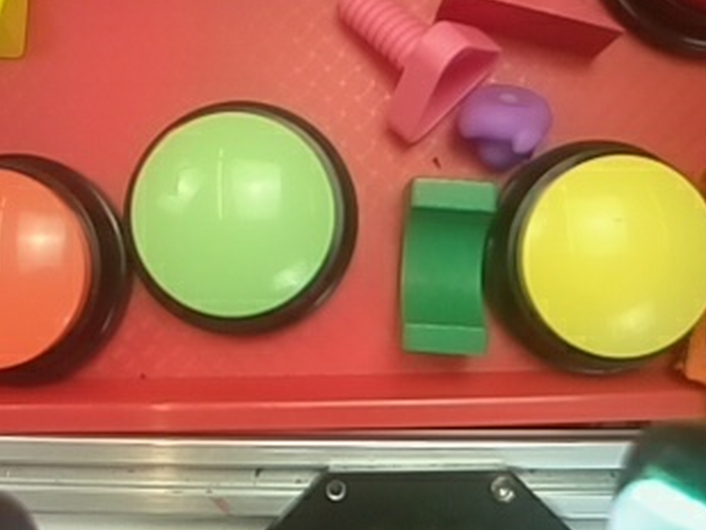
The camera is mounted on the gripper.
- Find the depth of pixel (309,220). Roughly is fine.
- 0.26 meters
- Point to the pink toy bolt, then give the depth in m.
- (410,58), 0.26 meters
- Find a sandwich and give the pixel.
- I don't see any sandwich in this image.
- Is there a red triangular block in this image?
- yes
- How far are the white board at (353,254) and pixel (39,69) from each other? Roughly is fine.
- This photo doesn't show any white board.
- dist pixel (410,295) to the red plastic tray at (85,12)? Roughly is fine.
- 0.17 meters
